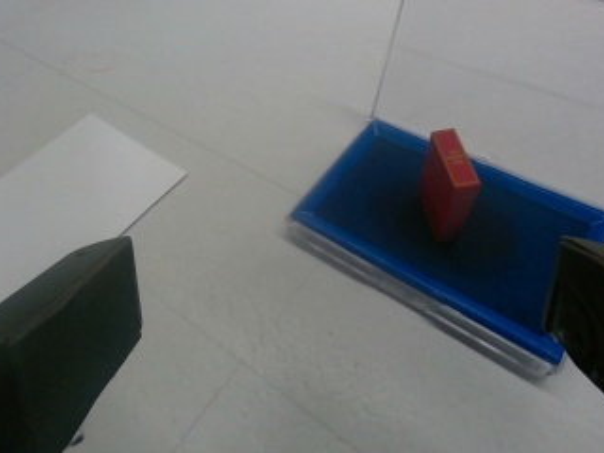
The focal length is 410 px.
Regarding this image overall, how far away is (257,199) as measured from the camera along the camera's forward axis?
23.9 centimetres

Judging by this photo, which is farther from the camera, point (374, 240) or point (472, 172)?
point (374, 240)

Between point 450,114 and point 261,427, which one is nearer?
point 261,427

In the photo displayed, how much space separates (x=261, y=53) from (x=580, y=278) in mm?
293

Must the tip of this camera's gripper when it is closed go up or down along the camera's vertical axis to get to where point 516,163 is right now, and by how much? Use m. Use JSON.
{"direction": "up", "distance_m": 0.043}

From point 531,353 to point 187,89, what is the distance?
0.891 feet

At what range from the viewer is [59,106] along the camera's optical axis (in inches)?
12.02

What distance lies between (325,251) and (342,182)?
1.53 inches

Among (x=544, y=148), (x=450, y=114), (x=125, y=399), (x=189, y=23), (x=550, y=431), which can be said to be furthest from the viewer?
(x=189, y=23)

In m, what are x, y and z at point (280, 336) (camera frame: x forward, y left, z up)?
(0.193, 0.010, -0.052)

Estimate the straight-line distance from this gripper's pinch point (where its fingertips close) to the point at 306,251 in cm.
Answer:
10.5

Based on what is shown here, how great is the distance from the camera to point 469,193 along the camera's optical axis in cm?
16.5

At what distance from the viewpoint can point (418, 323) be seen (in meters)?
0.190

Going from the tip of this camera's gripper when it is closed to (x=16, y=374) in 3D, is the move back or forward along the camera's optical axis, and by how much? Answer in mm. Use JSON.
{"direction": "back", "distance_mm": 57}

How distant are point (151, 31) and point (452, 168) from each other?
30.3cm

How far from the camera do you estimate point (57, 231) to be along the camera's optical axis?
24.0cm

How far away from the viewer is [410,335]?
0.617ft

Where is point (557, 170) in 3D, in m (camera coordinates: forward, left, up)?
(0.232, -0.146, 0.032)

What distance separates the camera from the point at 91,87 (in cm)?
31.4

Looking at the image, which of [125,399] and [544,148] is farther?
[544,148]

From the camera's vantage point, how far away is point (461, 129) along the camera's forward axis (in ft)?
0.837

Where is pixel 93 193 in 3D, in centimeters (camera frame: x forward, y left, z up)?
(25.3, 12.9, 2.0)

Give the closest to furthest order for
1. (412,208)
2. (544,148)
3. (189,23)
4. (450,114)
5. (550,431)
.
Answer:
1. (550,431)
2. (412,208)
3. (544,148)
4. (450,114)
5. (189,23)

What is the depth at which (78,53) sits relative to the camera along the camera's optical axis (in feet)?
1.122

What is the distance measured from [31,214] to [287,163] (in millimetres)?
160

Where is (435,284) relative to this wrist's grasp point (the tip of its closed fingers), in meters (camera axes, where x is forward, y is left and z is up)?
(0.071, -0.050, -0.019)

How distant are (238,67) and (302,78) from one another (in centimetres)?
5.3
